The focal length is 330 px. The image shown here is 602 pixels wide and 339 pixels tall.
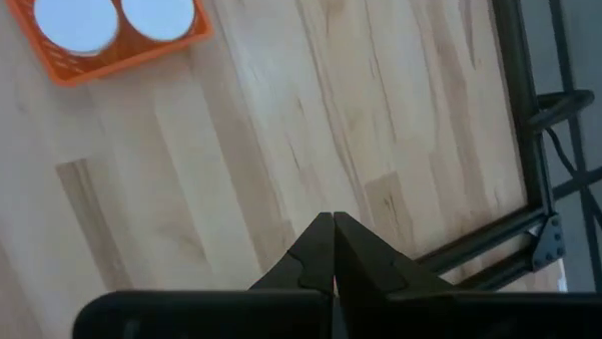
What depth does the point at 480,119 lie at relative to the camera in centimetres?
39.5

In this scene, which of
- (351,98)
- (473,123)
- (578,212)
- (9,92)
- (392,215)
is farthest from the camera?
(578,212)

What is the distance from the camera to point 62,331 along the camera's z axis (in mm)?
274

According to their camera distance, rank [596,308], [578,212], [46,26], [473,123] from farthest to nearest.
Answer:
[578,212], [473,123], [46,26], [596,308]

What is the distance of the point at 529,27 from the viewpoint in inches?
58.08

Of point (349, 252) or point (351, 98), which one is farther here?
point (351, 98)

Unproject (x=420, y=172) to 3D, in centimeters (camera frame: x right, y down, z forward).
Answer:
(13.7, 0.3, 37.3)

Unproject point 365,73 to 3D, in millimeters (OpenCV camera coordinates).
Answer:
(68, -102, 343)

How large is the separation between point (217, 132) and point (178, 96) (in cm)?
4.6

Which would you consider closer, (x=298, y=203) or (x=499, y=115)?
(x=298, y=203)

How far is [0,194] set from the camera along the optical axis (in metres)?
0.254

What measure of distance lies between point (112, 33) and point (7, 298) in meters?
0.229

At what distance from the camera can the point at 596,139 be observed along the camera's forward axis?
65.39 inches

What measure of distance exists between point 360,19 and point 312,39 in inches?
2.34

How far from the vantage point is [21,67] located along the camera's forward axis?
0.827 feet

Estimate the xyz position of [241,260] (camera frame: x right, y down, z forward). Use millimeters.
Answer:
(-58, 88, 316)

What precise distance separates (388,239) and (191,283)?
0.696 feet

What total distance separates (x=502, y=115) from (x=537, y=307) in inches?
17.45

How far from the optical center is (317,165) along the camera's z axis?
0.334 meters

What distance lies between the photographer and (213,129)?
0.984 ft

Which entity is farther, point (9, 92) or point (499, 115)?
point (499, 115)

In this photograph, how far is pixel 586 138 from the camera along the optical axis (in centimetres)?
164.0

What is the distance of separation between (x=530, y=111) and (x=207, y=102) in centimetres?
38.2
